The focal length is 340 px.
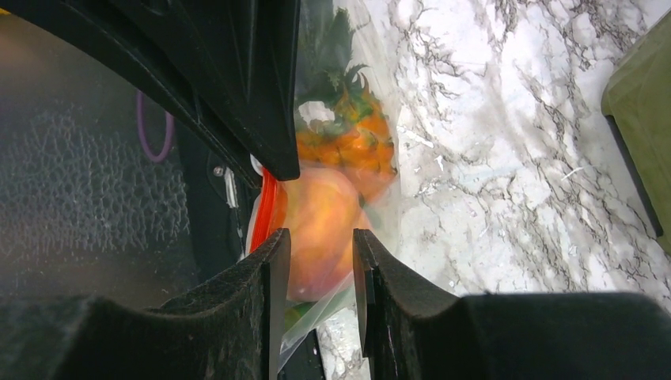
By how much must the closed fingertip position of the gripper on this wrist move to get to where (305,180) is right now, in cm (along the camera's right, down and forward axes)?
(-1.0, -2.4, 2.4)

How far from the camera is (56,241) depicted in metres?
0.443

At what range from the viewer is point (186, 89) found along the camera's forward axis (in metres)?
0.123

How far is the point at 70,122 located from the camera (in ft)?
1.549

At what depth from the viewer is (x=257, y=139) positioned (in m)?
0.128

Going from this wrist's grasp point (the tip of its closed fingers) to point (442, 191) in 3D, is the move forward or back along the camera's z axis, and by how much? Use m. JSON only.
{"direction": "forward", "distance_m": 0.221}

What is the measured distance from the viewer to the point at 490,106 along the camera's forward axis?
14.85 inches

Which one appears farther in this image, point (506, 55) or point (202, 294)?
point (506, 55)

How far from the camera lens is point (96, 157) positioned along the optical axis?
454 mm

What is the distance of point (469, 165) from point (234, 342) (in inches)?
13.78

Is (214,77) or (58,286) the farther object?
(58,286)

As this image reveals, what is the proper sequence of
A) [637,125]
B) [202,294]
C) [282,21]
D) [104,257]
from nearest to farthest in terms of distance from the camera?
[202,294], [282,21], [637,125], [104,257]

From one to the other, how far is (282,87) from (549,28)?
0.380m

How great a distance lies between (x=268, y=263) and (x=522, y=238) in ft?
1.064

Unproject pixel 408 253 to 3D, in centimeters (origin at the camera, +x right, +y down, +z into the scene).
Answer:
(7.5, 6.5, 36.6)

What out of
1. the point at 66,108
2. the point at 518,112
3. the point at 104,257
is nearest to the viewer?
the point at 518,112

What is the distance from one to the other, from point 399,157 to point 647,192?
231 mm

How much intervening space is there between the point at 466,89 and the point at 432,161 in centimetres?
9.2

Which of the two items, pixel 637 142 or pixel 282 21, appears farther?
pixel 637 142

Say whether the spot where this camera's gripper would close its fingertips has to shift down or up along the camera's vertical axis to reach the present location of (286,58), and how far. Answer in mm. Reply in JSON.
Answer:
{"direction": "up", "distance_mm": 72}

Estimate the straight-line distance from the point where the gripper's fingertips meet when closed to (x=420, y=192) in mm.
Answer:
246

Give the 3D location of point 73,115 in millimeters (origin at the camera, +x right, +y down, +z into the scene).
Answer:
(-369, -108, 473)

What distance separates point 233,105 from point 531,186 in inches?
13.26

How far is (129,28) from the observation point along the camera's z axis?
0.358 ft

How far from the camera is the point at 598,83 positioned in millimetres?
361

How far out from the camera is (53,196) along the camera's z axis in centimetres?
45.6

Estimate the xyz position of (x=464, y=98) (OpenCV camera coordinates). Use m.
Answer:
(0.142, -0.105, 0.384)
